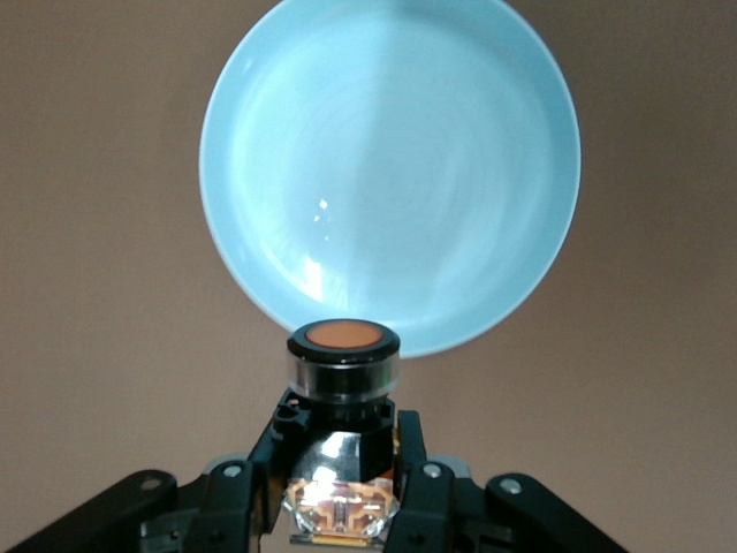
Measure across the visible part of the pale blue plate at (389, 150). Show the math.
Real size ≈ 18.4 cm
Edges: (200, 178), (578, 178)
Size in the image = 578 - 200 = 378 px
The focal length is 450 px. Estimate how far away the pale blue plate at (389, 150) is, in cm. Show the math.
Distance from the camera = focal length · real size / size in the image = 450 · 18.4 / 378 = 21.9 cm
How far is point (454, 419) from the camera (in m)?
0.274
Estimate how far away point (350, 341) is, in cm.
13.2
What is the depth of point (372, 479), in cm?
13.1
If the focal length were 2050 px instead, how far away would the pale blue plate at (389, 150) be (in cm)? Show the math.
Distance from the camera = focal length · real size / size in the image = 2050 · 18.4 / 378 = 99.8 cm
